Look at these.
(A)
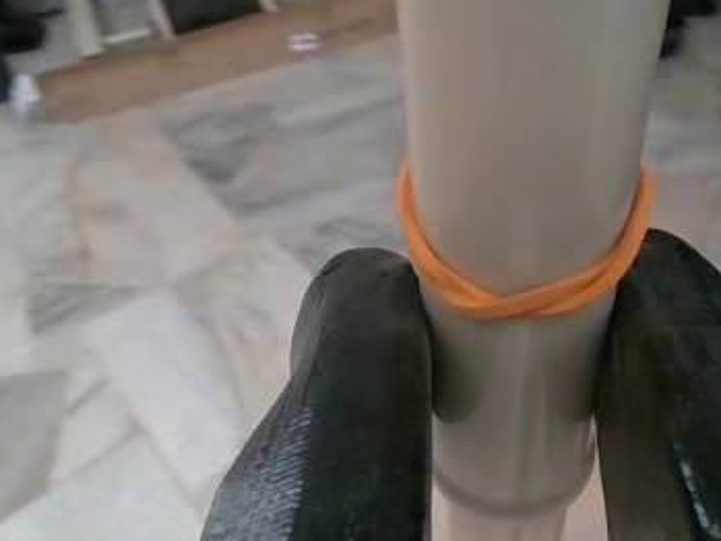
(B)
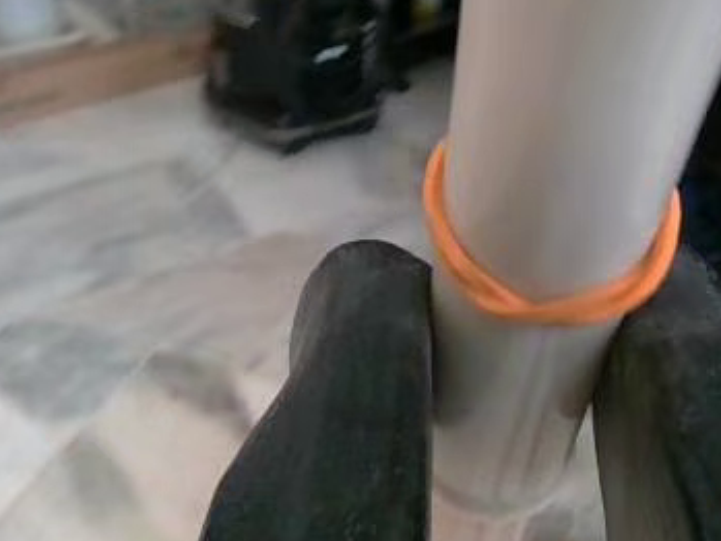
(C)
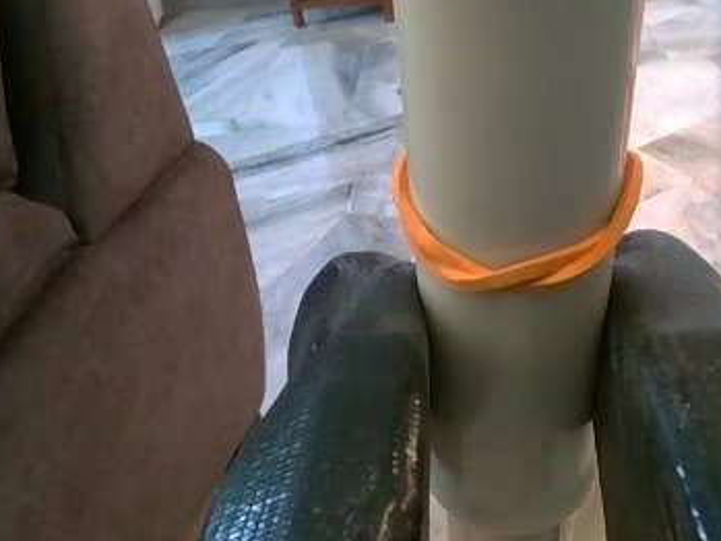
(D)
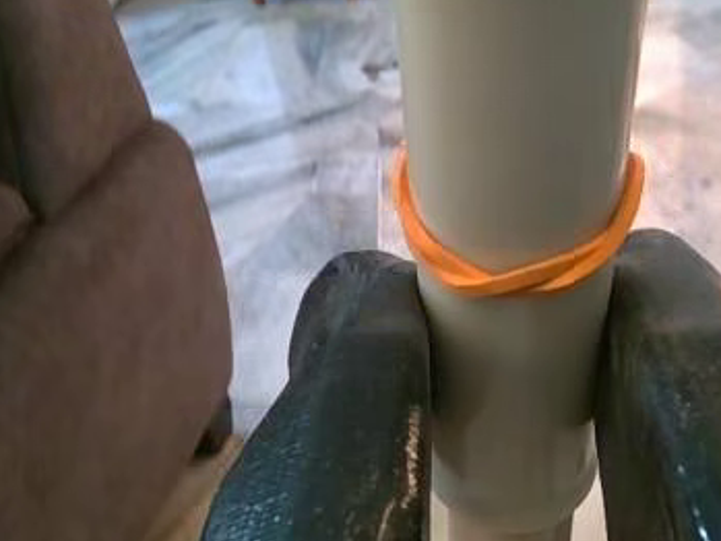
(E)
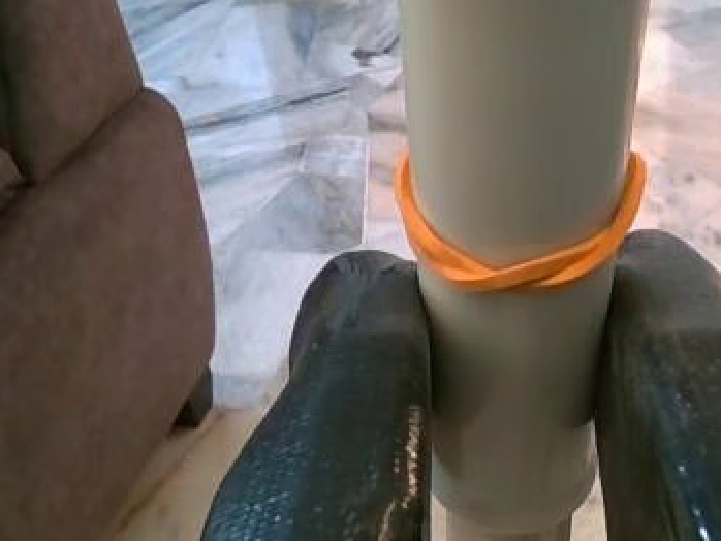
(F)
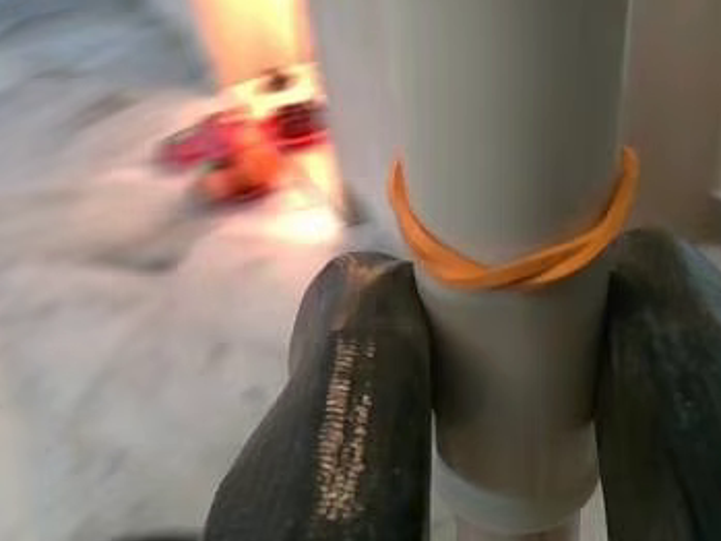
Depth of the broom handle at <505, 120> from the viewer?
2.6 inches.
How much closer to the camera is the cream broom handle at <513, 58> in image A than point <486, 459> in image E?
1.4 inches.
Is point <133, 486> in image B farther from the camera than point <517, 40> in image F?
Yes.
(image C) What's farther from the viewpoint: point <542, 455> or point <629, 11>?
Point <542, 455>.
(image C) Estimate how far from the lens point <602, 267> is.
3.0 inches.
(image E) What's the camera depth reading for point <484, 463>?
3.8 inches.
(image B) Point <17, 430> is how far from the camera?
44.0 inches.
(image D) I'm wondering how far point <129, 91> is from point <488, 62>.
33.8 inches.
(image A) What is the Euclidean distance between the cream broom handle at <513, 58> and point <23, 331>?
50.5 inches.
